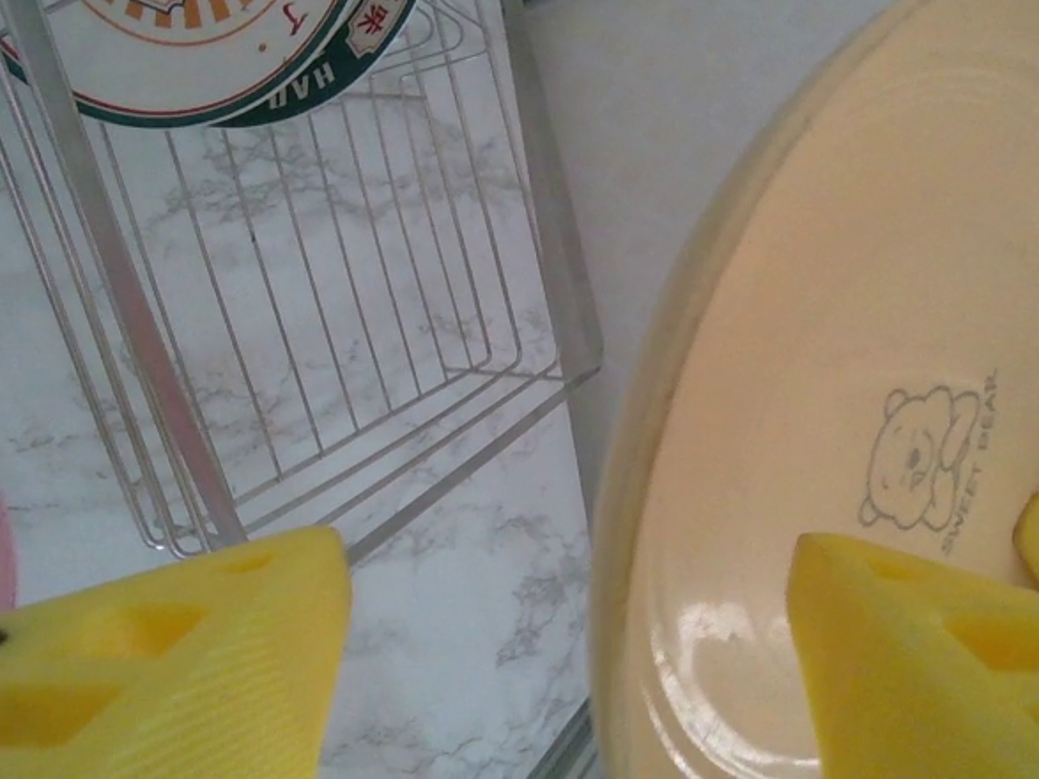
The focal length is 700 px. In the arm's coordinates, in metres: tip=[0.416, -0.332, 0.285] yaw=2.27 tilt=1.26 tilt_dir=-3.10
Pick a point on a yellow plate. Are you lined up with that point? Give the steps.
Yellow plate: at (884, 321)
Where the gripper would land if it went straight down: left of the image
Offset right in the image ≈ 0.053 m
Offset up in the image ≈ 0.049 m
Image right, in the arm's axes = (cos(yaw), sin(yaw)) = (cos(2.27), sin(2.27)) = (-0.644, 0.765)
Image up, in the arm's axes = (-sin(yaw), cos(yaw)) = (-0.765, -0.644)
Move = offset right × image right + offset up × image up = 0.053 × (-0.644, 0.765) + 0.049 × (-0.765, -0.644) = (-0.072, 0.009) m
New position = tip + move = (0.416, -0.332) + (-0.072, 0.009) = (0.344, -0.323) m
Distance to move = √((-0.072)² + 0.009²) = 0.073 m
Lined up (within 0.02 m)? 0.073 ≥ 0.02, so no
